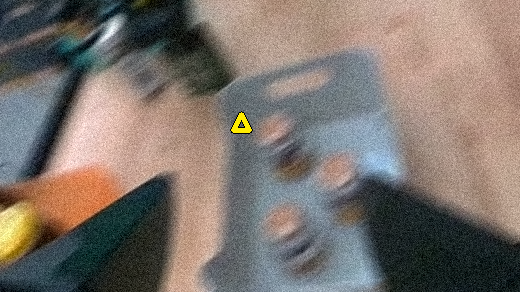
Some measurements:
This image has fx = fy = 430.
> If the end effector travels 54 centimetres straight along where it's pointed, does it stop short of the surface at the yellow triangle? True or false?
false
